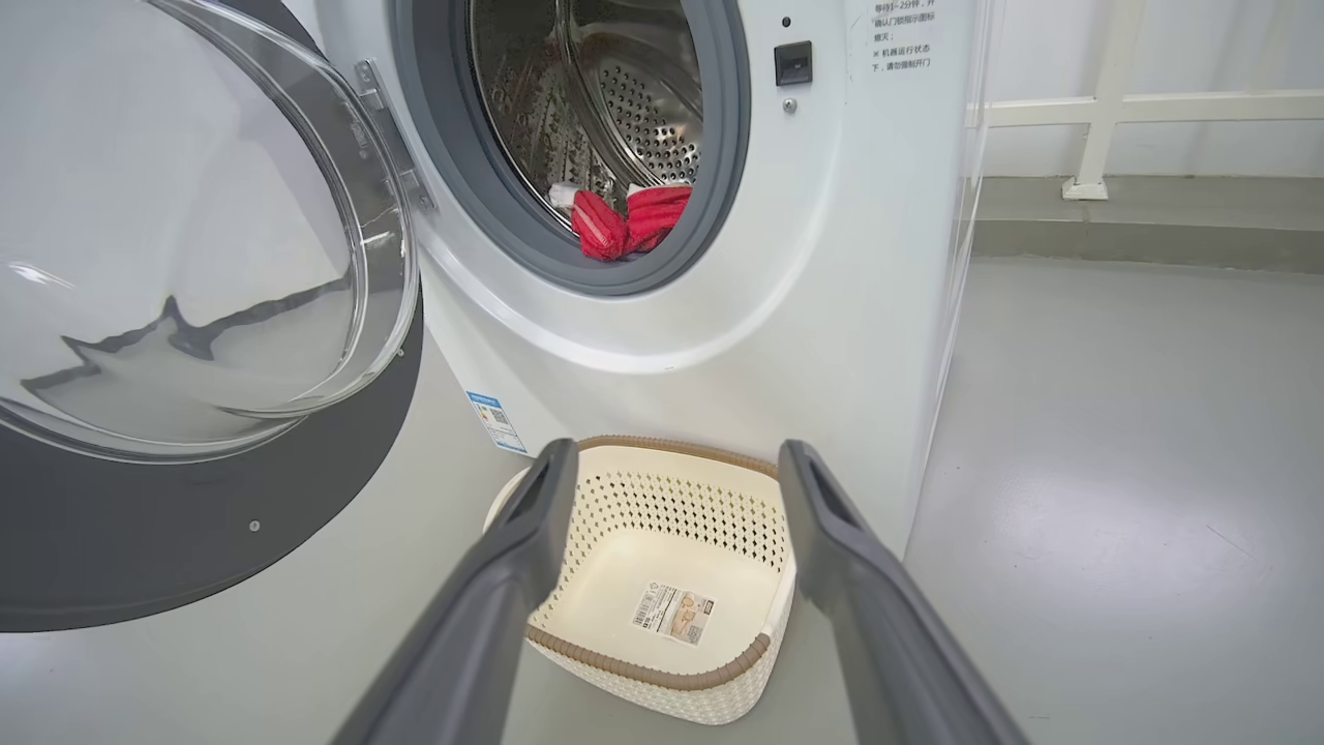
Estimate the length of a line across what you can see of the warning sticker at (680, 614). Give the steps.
Physical span ≈ 7.1 cm
Edges: (640, 601), (706, 623)
Span in pixels = sqrt((706 - 640)^2 + (623 - 601)^2) = 70 px
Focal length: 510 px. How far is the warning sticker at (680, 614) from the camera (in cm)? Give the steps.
Depth = focal length * physical span / span in pixels = 510 * 7.1 / 70 = 51.7 cm
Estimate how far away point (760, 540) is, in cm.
51.2
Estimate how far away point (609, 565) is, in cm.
57.2
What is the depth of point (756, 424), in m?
0.460
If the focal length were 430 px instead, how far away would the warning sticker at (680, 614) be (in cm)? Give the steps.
Depth = focal length * physical span / span in pixels = 430 * 7.1 / 70 = 43.6 cm
